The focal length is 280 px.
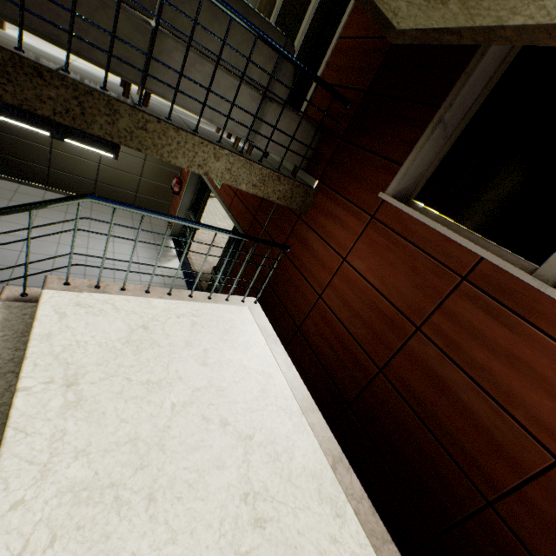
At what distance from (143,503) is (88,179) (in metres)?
8.24

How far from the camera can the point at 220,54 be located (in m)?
2.38

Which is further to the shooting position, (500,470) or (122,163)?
(122,163)

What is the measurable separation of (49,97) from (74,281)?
1.62 m

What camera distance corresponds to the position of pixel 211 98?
262cm

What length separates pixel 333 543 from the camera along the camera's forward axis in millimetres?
1930

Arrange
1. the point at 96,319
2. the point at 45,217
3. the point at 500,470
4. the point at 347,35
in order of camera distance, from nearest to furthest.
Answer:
1. the point at 500,470
2. the point at 96,319
3. the point at 347,35
4. the point at 45,217

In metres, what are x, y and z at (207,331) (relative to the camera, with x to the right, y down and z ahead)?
(-0.78, 0.59, 3.08)

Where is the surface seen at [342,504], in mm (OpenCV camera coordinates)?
(509, 1779, 2186)

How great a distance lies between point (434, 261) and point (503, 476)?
4.64ft

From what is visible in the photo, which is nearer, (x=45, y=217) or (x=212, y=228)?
(x=212, y=228)

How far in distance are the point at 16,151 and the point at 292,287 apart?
7672mm

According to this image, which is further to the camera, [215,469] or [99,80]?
[99,80]

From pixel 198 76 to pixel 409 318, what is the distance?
2780 millimetres

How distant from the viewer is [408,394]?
2184 mm

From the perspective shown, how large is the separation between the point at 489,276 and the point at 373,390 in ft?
4.21

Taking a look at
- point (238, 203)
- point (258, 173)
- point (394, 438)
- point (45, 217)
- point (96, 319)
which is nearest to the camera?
point (394, 438)

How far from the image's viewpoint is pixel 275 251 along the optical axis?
388 centimetres

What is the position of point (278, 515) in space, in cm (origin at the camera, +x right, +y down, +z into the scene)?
(0, 164, 192)

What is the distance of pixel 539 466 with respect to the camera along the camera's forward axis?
1562 millimetres

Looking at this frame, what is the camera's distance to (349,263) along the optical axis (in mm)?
2822

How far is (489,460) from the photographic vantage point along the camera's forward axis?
174 centimetres

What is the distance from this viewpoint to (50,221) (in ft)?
20.6
